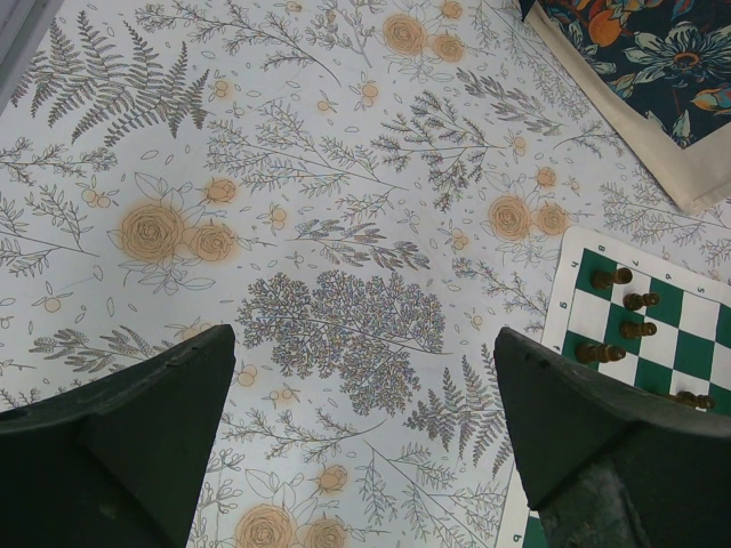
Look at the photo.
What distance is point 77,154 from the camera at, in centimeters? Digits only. 30.7
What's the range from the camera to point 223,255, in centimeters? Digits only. 31.8
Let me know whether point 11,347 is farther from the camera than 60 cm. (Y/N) N
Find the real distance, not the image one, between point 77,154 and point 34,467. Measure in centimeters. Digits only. 31.1
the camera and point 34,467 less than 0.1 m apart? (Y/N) Y
